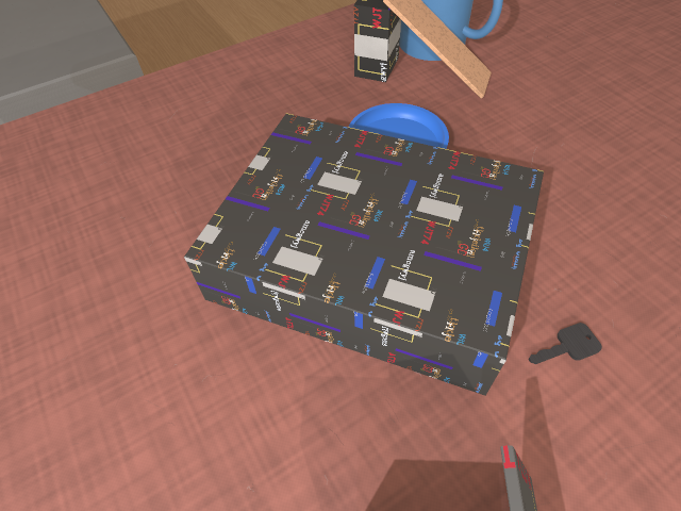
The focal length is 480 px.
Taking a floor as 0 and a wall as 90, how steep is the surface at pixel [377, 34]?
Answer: 90 degrees
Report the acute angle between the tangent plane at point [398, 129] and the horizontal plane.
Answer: 0 degrees
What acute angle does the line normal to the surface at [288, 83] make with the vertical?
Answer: 0 degrees
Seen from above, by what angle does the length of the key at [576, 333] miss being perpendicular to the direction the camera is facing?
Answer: 20 degrees
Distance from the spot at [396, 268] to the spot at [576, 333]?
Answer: 14.3 cm
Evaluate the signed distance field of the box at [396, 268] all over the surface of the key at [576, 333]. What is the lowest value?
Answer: 2.3 cm
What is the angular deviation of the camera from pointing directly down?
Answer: 37 degrees
